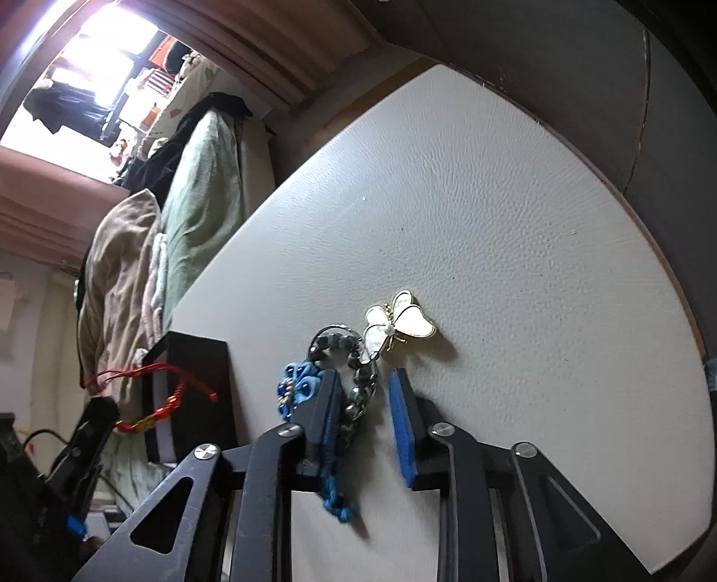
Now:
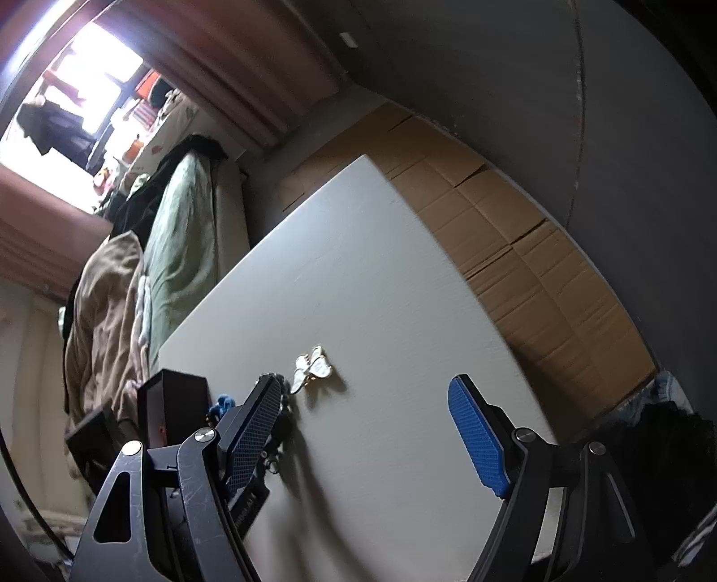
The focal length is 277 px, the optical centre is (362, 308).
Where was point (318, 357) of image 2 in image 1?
[408, 307]
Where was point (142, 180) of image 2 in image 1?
[161, 143]
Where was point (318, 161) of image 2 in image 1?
[351, 116]
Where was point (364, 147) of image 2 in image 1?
hidden
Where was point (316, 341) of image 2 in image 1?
[400, 283]
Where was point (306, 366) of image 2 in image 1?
[387, 322]
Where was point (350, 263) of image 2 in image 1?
[448, 174]
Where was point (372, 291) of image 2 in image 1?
[490, 209]
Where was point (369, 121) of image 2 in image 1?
[405, 75]
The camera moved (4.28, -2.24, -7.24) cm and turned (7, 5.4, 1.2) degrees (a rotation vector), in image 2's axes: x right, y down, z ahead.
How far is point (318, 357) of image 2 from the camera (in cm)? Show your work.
Match in image 1: (408, 307)
Lens distortion: small
Without the rotation = (408, 307) rotated by (-7, -5.4, -1.2) degrees = (382, 340)
Shift in x = 382 − 318 = 64 px
Pixels from centre = 382 − 362 = 20 px
Depth = (focal length × move right − pixels from centre × move ahead) / shift = (277 × 4.28 − 20 × (-7.24)) / 64 = (1185.56 − (-144.8)) / 64 = 1330.36 / 64 = 20.8 cm
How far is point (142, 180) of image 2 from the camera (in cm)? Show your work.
Match in image 1: (161, 143)
Lens distortion: too large to triangulate
Depth ≈ 96.5 cm
